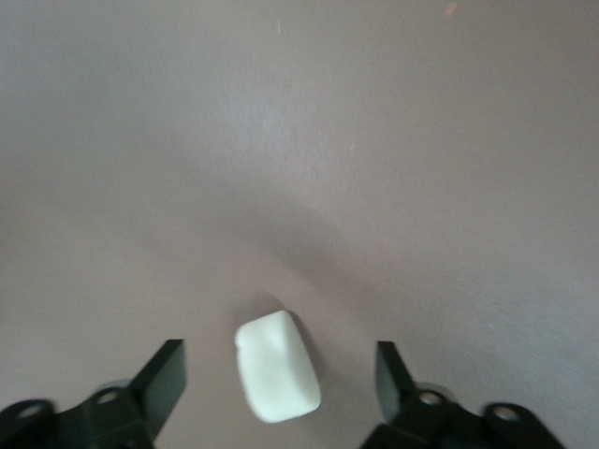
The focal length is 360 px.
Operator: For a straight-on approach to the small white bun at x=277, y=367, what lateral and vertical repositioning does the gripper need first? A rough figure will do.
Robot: Left by 0 centimeters / down by 2 centimeters.
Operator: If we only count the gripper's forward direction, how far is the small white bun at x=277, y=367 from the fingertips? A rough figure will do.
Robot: 4 centimeters.
